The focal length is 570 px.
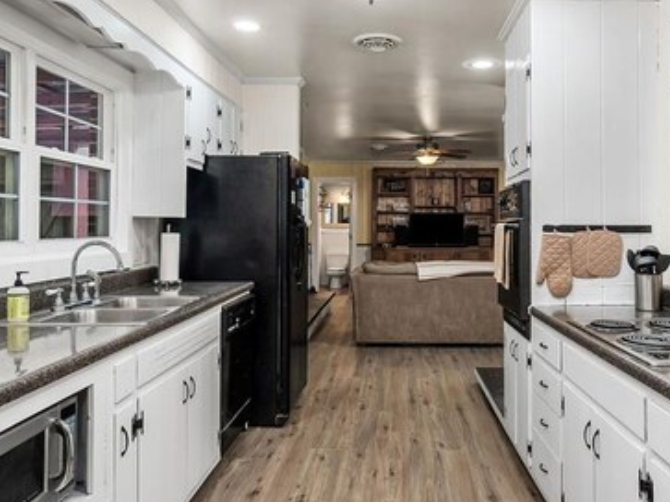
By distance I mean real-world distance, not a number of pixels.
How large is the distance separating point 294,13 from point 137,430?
2318mm

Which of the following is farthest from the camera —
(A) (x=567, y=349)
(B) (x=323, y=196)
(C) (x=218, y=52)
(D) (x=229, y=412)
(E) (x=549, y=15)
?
(B) (x=323, y=196)

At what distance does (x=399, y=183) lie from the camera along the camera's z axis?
10.6 meters

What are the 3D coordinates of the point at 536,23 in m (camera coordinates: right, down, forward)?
(1.01, -1.14, 2.68)

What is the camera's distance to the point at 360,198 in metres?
10.8

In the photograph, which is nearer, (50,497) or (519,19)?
(50,497)

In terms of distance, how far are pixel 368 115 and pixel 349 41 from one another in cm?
261

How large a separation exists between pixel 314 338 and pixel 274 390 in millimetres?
2694

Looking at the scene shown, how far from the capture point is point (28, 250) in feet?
8.54

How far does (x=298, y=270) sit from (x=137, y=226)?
3.39 ft

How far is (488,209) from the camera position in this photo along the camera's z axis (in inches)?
404

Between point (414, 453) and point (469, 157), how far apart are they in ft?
24.3

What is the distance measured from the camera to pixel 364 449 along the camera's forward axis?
3.26 m

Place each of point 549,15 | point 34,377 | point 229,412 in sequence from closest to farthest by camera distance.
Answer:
point 34,377 < point 549,15 < point 229,412

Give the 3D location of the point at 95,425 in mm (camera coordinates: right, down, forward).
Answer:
(-690, 509, 1811)

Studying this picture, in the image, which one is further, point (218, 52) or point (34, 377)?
point (218, 52)

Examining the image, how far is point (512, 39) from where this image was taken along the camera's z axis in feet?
10.2

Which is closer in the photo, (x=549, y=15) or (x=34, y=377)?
(x=34, y=377)

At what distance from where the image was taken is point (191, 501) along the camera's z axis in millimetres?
2752

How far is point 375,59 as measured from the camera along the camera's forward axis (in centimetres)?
412

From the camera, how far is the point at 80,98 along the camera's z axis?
307cm

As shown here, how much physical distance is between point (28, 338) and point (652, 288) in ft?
7.94

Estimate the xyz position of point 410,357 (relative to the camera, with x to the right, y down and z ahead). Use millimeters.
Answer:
(739, 1002, 5384)
